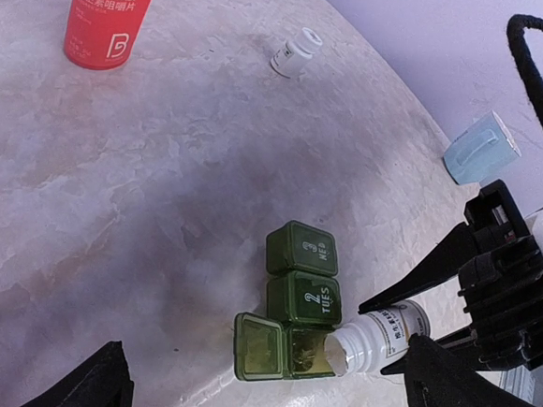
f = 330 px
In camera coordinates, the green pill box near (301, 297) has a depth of 6.7 in.
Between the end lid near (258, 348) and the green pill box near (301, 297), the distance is 1.6 in.
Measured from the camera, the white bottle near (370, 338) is 6.0 in away.
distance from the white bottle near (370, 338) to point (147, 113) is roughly 7.5 in
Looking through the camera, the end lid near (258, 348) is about 5.4 in away.
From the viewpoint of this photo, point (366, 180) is 12.2 in away.
